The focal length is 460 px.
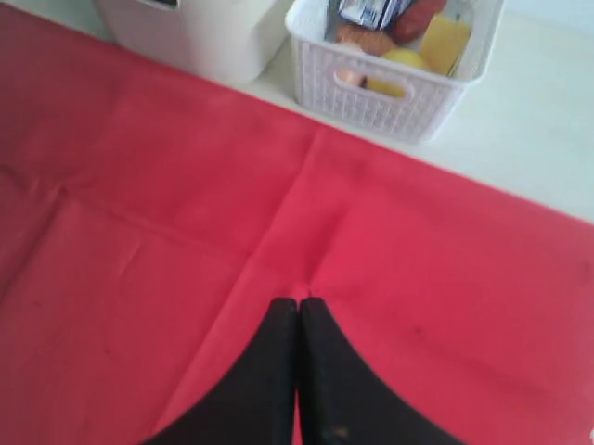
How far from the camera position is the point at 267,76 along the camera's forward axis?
0.43 metres

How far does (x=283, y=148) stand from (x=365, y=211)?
8.5cm

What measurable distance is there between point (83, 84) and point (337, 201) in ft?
0.79

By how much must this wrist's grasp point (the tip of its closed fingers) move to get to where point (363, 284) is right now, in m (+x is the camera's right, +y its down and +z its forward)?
(0.046, 0.022, 0.203)

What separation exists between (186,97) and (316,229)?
163 mm

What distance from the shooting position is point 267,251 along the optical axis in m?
0.33

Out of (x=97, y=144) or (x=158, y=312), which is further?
(x=97, y=144)

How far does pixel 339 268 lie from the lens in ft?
1.08

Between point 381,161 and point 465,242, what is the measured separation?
0.291 ft

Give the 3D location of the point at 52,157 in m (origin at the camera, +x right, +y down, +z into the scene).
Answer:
(-0.192, -0.038, 0.364)

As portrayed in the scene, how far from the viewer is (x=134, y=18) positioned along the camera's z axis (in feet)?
1.20

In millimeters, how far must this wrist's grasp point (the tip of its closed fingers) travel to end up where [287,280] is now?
205

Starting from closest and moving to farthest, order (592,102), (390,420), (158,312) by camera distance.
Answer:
(390,420) → (158,312) → (592,102)

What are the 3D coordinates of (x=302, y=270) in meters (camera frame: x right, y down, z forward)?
(0.005, 0.047, 0.327)

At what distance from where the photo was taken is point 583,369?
301 millimetres

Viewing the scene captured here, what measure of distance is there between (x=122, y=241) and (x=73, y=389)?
0.10m

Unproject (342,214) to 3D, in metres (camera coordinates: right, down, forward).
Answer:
(0.036, 0.008, 0.348)

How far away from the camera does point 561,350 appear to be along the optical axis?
30.6cm

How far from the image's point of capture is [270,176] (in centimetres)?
36.1

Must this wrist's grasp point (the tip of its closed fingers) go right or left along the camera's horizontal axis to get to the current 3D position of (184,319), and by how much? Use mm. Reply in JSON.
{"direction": "left", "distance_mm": 76}

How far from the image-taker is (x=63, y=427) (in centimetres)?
27.7

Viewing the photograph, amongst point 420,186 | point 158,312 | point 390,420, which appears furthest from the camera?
point 420,186

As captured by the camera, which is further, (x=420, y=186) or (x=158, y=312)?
(x=420, y=186)

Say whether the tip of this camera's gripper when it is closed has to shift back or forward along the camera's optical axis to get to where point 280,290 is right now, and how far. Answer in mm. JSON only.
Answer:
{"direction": "forward", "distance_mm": 200}

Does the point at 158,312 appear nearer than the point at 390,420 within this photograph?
No

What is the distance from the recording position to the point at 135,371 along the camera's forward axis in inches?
11.54

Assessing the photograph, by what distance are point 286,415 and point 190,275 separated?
265 mm
